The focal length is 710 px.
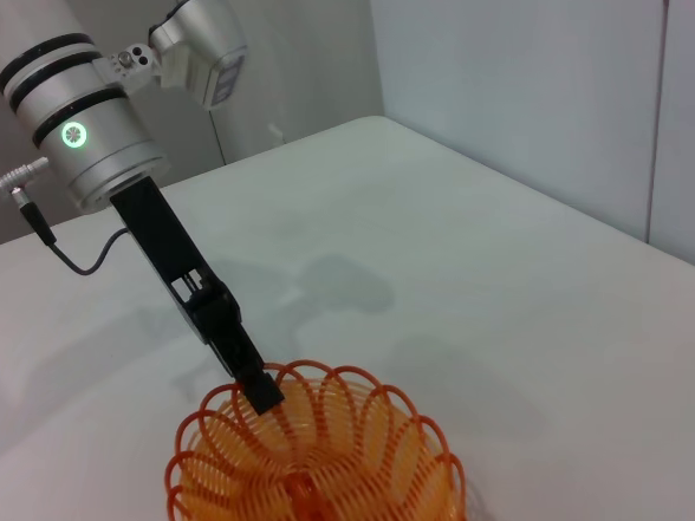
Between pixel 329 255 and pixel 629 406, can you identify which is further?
pixel 329 255

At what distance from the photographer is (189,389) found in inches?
20.12

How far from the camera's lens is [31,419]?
507 mm

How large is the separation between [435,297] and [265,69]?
3.291 feet

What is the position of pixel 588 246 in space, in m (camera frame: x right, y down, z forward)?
(0.199, -0.012, 0.596)

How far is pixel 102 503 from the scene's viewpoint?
434 mm

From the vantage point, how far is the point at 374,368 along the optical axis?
0.505m

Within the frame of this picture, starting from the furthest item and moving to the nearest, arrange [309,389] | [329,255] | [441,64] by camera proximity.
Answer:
[441,64], [329,255], [309,389]

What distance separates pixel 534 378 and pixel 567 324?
0.063m

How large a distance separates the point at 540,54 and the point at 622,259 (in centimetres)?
18.2

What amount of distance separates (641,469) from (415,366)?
0.515ft

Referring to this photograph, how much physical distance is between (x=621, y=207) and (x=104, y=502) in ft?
1.460

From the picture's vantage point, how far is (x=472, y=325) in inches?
20.90

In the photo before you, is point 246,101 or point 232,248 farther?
point 246,101

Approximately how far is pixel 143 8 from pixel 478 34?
3.976ft

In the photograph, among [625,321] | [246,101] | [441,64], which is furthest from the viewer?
[246,101]

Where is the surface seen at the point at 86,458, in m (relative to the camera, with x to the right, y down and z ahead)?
(-0.169, 0.129, 0.468)

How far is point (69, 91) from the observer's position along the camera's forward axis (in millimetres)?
335

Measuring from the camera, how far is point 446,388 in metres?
0.479

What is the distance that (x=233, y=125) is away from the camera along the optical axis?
178.5 cm

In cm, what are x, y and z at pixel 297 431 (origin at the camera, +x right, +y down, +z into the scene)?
(-2.9, 9.9, 41.5)

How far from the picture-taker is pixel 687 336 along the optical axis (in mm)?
492
